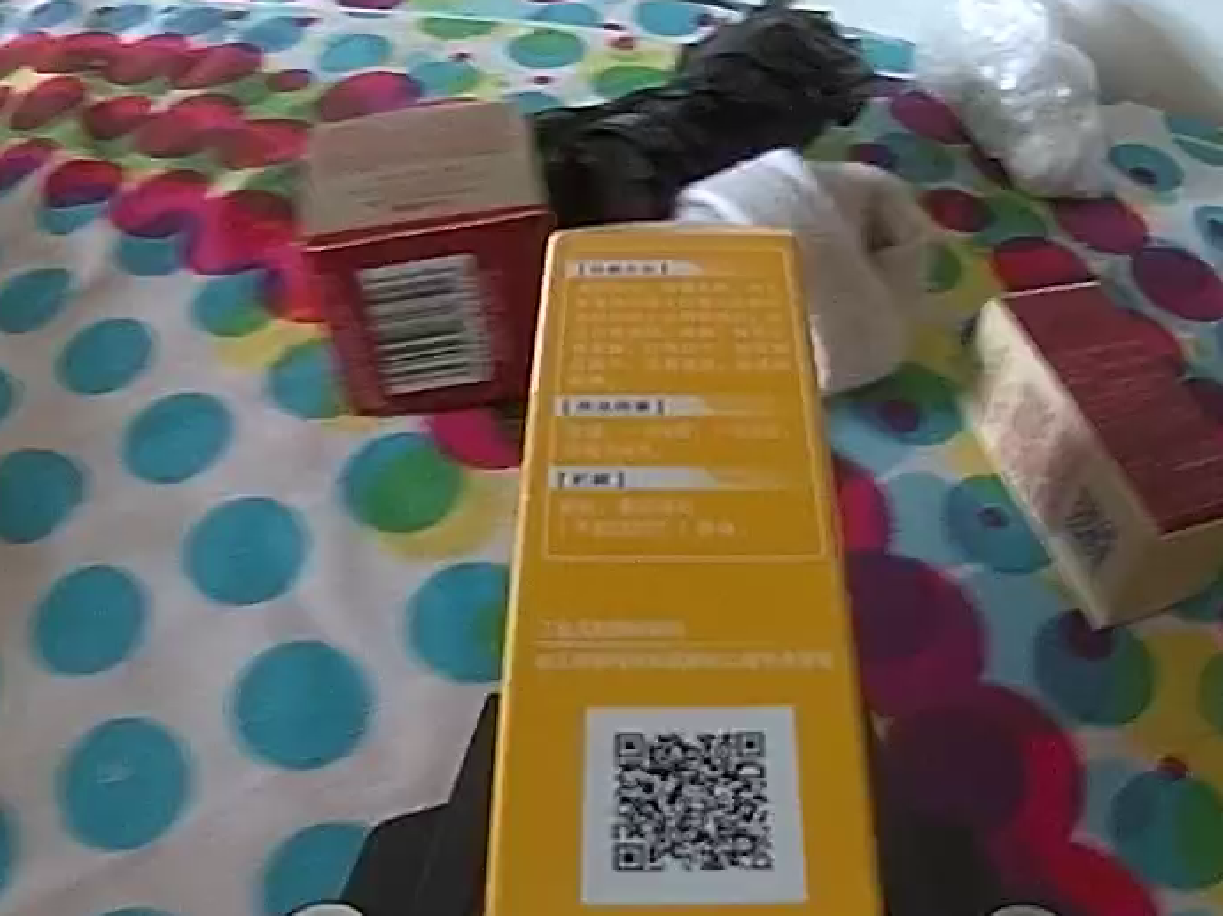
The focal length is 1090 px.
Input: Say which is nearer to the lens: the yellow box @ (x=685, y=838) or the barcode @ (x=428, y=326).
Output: the yellow box
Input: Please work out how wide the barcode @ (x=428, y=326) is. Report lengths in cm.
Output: 2.3 cm
